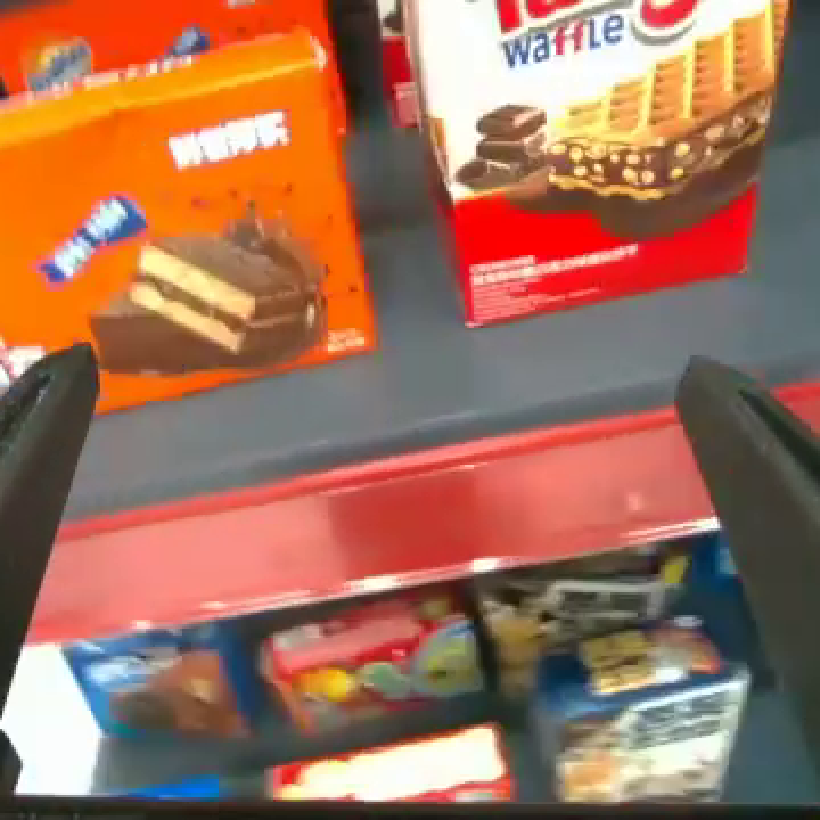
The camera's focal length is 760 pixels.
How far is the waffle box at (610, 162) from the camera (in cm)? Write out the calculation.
True span ≈ 10.1 cm
Edge pixels: (436, 162), (761, 162)
Span in the image = 761 − 436 = 325 px
Distance from the camera = focal length × true span ÷ span in the image = 760 × 10.1 ÷ 325 = 23.6 cm
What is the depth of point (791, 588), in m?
0.09
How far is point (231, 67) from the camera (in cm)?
20.6
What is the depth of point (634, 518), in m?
0.22
